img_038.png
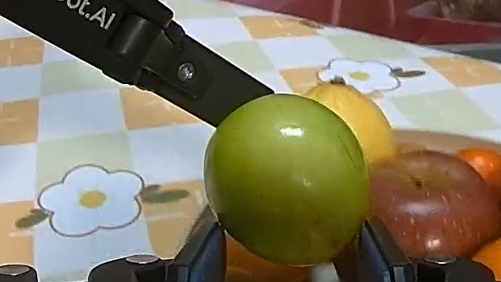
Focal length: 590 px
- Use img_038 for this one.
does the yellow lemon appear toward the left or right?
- Right
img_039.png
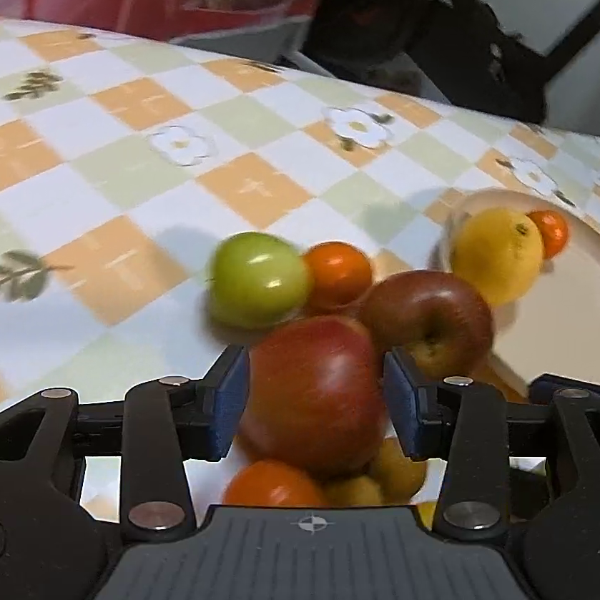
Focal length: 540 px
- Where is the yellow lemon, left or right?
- Right
